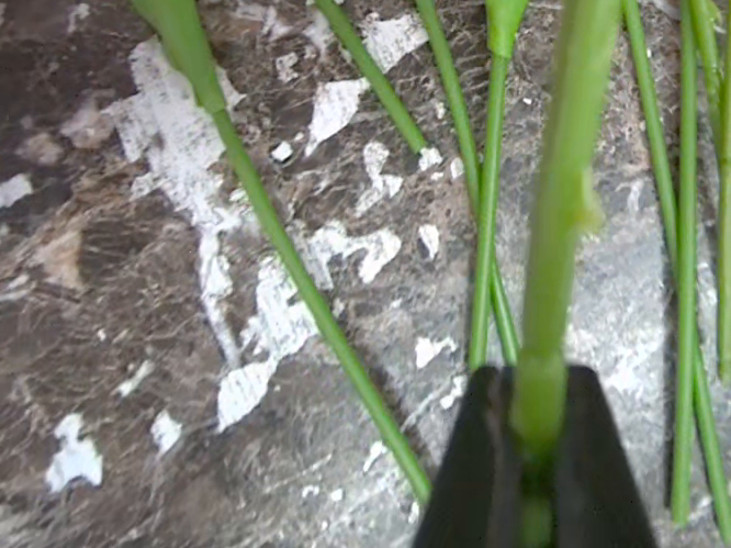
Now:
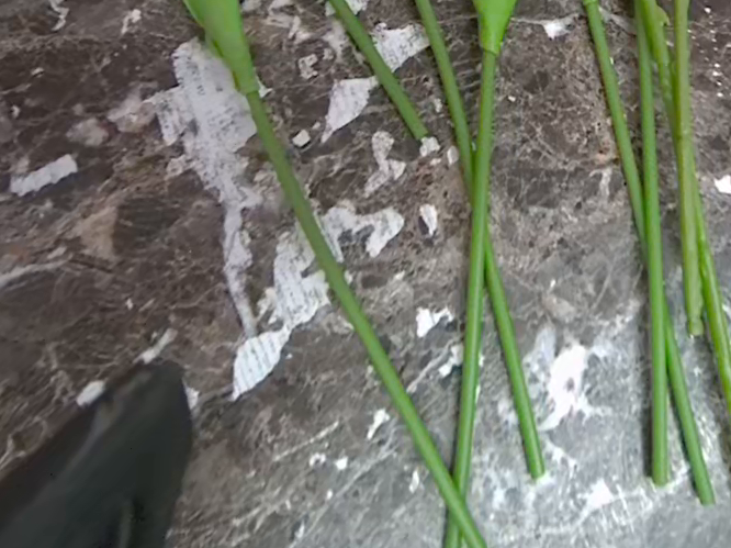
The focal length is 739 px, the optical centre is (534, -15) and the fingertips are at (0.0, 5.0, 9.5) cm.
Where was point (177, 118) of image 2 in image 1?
[139, 130]
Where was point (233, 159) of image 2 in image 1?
[205, 176]
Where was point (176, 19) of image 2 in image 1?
[129, 14]
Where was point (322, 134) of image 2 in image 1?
[305, 147]
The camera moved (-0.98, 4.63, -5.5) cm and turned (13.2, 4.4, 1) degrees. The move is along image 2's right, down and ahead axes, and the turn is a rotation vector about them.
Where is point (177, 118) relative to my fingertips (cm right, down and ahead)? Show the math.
Same point in image 1: (139, 130)
Lens distortion: small
Corrected for the turn = (139, 130) rotated by (-13.2, -4.4, -1) degrees = (31, 340)
Disparity in y = 340 - 118 = 222 px
Pixels from centre = 340 - (-15) = 355 px
Depth = (focal length * move down - pixels from centre * move ahead) / disparity = (739 * 4.63 - 355 * (-5.5)) / 222 = (3421.57 - (-1952.5)) / 222 = 5374.07 / 222 = 24.2 cm
Right of the camera: about -11.7 cm
Down from the camera: about 4.1 cm
Offset = (right, down, depth) - fingertips = (-11.7, 4.1, 24.2) - (0.0, 5.0, 9.5) = (-11.7, -0.9, 14.7) cm
Between the fingers? no
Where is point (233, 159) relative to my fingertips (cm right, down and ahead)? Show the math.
Same point in image 1: (205, 176)
Lens distortion: small
Corrected for the turn = (205, 176) rotated by (-13.2, -4.4, -1) degrees = (103, 393)
Disparity in y = 393 - 159 = 234 px
Pixels from centre = 393 - (-15) = 408 px
Depth = (focal length * move down - pixels from centre * move ahead) / disparity = (739 * 4.63 - 408 * (-5.5)) / 234 = (3421.57 - (-2244)) / 234 = 5665.57 / 234 = 24.2 cm
Right of the camera: about -9.8 cm
Down from the camera: about 5.3 cm
Offset = (right, down, depth) - fingertips = (-9.8, 5.3, 24.2) - (0.0, 5.0, 9.5) = (-9.8, 0.3, 14.7) cm
Between the fingers? no
